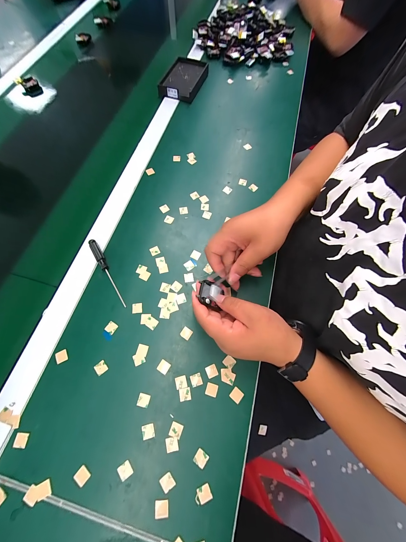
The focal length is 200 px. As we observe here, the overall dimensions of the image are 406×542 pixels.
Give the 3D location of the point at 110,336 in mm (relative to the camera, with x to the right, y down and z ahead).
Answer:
(-142, 99, 297)

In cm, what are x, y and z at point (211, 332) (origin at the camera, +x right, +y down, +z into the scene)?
(1.0, 7.6, 24.4)

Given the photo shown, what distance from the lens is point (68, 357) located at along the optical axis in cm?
28.5

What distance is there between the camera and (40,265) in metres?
0.34

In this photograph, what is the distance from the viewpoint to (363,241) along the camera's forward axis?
0.21m

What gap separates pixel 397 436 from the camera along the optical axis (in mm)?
229

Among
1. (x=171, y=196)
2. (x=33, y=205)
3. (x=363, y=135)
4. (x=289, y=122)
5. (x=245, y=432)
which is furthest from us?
(x=33, y=205)

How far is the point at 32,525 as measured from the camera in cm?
22.6

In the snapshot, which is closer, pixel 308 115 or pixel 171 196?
pixel 171 196

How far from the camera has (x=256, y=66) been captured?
21.46 inches

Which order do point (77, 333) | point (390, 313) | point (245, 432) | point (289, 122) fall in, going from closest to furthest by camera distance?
point (390, 313)
point (245, 432)
point (77, 333)
point (289, 122)

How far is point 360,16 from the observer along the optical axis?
57.0 centimetres

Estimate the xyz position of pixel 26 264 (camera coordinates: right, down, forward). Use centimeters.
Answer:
(-30.6, -1.1, 33.1)

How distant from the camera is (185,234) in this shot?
0.36 m

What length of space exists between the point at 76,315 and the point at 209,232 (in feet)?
0.85

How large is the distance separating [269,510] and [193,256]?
2.786 ft

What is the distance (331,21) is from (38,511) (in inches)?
49.71

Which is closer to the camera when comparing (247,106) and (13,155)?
(247,106)

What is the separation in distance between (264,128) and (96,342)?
57.5cm

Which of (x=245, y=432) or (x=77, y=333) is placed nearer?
(x=245, y=432)

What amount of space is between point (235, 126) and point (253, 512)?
0.91m

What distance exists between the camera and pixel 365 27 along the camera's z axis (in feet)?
1.92

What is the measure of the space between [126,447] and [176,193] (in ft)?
1.35
